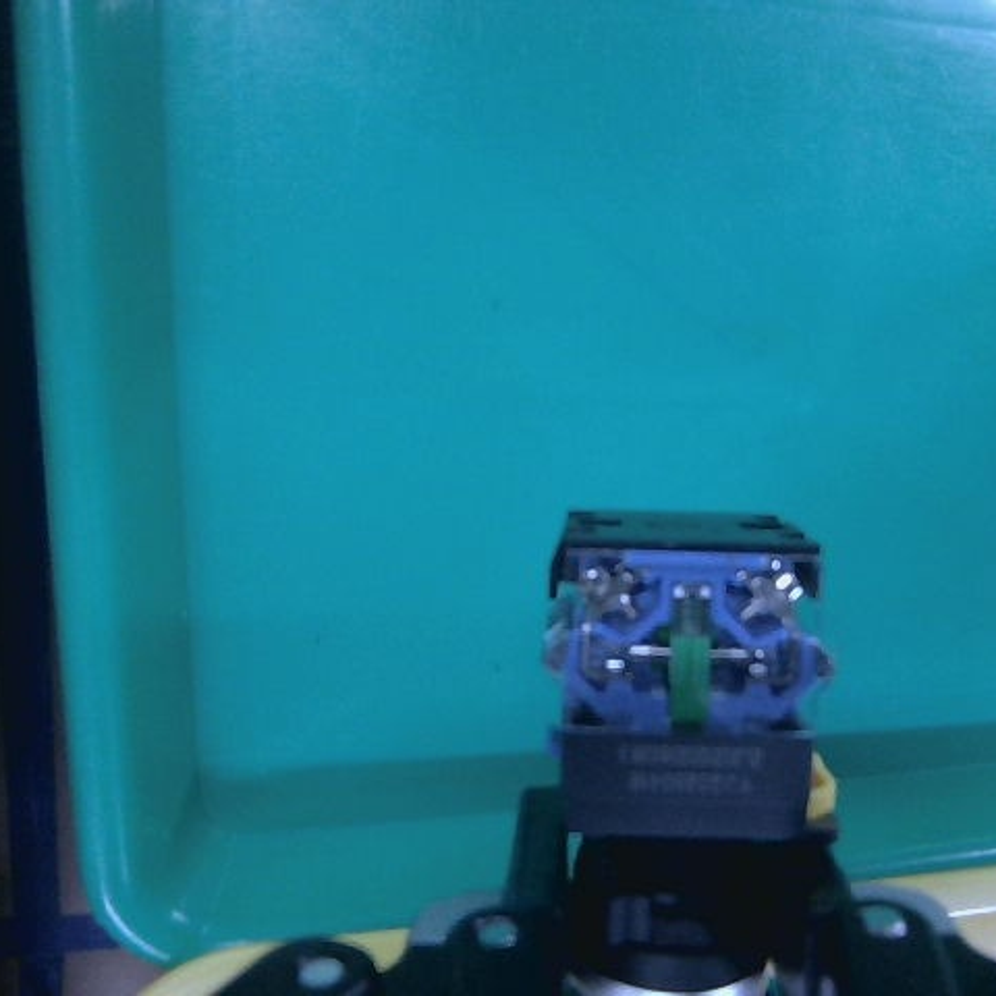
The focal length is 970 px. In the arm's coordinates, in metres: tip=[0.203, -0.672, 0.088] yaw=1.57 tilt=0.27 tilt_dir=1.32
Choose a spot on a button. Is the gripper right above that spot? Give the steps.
Button: at (685, 673)
Going straight down, the gripper lands at: (660, 845)
Error right in the picture ≈ -0.005 m (measured parallel to the ground, though from here the point appears right of the landing spot)
Error up in the picture ≈ 0.040 m
Picture right, in the arm's axes = (cos(yaw), sin(yaw)) = (cos(1.57), sin(1.57)) = (0.001, 1.000)
Picture up, in the arm's axes = (-sin(yaw), cos(yaw)) = (-1.000, 0.001)
Move = error right * picture right + error up * picture up = -0.005 * (0.001, 1.000) + 0.040 * (-1.000, 0.001) = (-0.040, -0.005) m
Target = tip + move = (0.203, -0.672) + (-0.040, -0.005) = (0.163, -0.677) m
Length of the move = sqrt((-0.040)^2 + (-0.005)^2) = 0.040 m
Lined up (within 0.02 m)? 0.040 >= 0.02, so no
